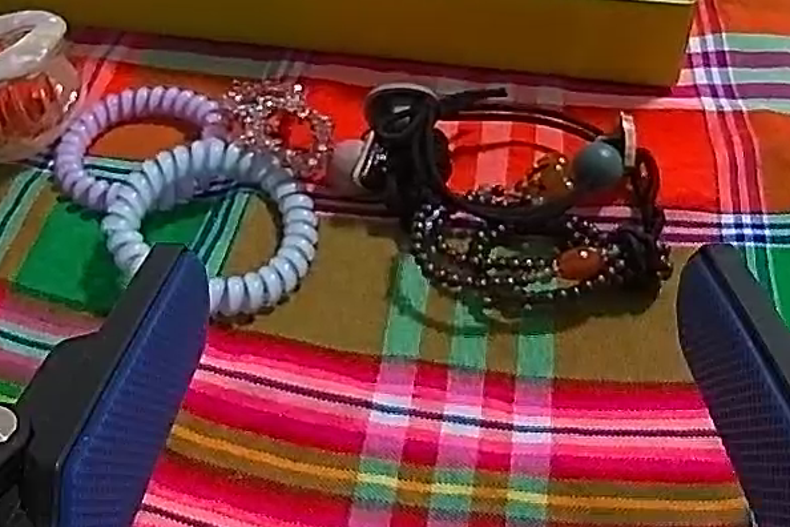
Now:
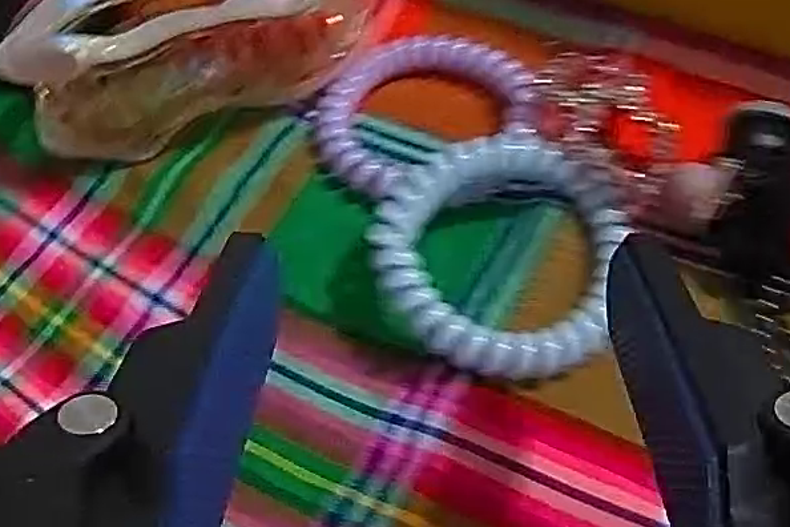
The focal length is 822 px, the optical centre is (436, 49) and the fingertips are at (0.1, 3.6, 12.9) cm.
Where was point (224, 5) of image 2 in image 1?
out of view
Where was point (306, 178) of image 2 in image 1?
[52, 208]
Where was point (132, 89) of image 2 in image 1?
out of view
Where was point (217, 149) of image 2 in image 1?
out of view
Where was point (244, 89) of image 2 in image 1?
out of view
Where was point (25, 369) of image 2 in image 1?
out of view
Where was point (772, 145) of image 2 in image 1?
[403, 111]
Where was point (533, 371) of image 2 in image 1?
[243, 309]
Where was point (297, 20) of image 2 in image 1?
[28, 84]
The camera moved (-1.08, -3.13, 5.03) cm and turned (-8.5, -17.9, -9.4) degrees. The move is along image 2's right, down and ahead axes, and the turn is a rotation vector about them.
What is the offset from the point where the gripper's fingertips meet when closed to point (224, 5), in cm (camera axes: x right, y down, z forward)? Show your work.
In image 1: out of view, so can't triangulate
Estimated depth ≈ 17.8 cm
Right of the camera = (x − centre x) × depth ÷ focal length = (224 − 436) × 17.8 ÷ 822 = -4.6 cm
Down from the camera = (y − centre y) × depth ÷ focal length = (5 − 49) × 17.8 ÷ 822 = -1.0 cm
From the fingertips = (right, down, depth) − fingertips = (-4.6, -1.0, 17.8) − (0.1, 3.6, 12.9) = (-4.7, -4.6, 4.9) cm
If I closed now, would that point be between the fingertips? no
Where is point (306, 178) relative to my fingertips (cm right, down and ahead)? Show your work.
In image 1: (52, 208)
Lens distortion: significant, but it mostly cancels in the depth
Without the rotation = (52, 208) rotated by (8.5, 17.9, 9.4) degrees = (326, 37)
Parallax in y = 37 − 178 = -141 px
Pixels from centre = 37 − 49 = -12 px
Depth = (focal length × move down − pixels from centre × move ahead) ÷ parallax = (822 × (-3.13) − (-12) × 5.03) ÷ (-141) = (-2572.86 − (-60.36)) ÷ (-141) = -2512.5 ÷ (-141) = 17.8 cm
Right of the camera = (x − centre x) × depth ÷ focal length = (306 − 436) × 17.8 ÷ 822 = -2.8 cm
Down from the camera = (y − centre y) × depth ÷ focal length = (178 − 49) × 17.8 ÷ 822 = 2.8 cm
From the fingertips = (right, down, depth) − fingertips = (-2.8, 2.8, 17.8) − (0.1, 3.6, 12.9) = (-2.9, -0.8, 4.9) cm
If I closed now, would that point be between the fingertips? no
